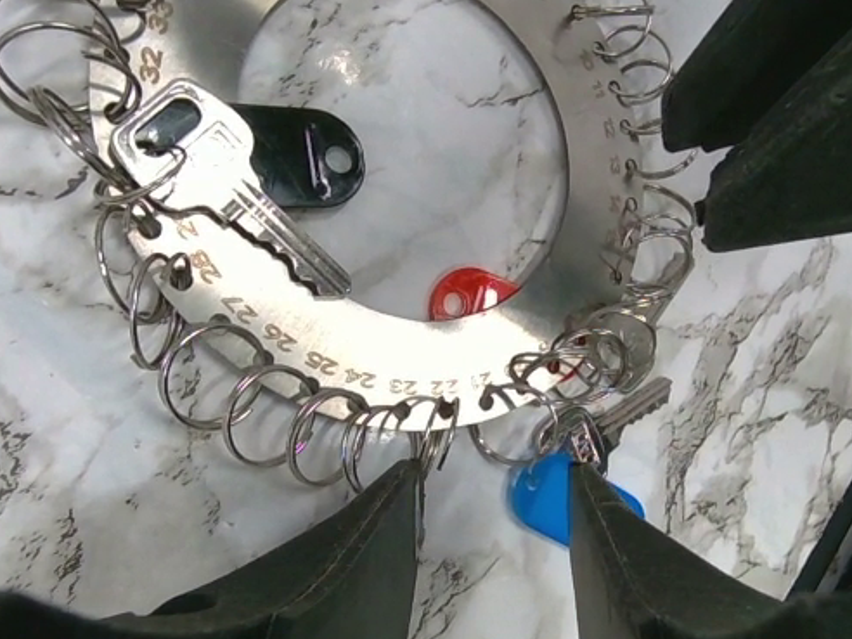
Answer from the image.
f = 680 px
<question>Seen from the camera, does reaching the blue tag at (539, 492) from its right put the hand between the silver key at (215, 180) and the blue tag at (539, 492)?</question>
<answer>no</answer>
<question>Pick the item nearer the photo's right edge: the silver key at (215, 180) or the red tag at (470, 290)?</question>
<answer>the red tag</answer>
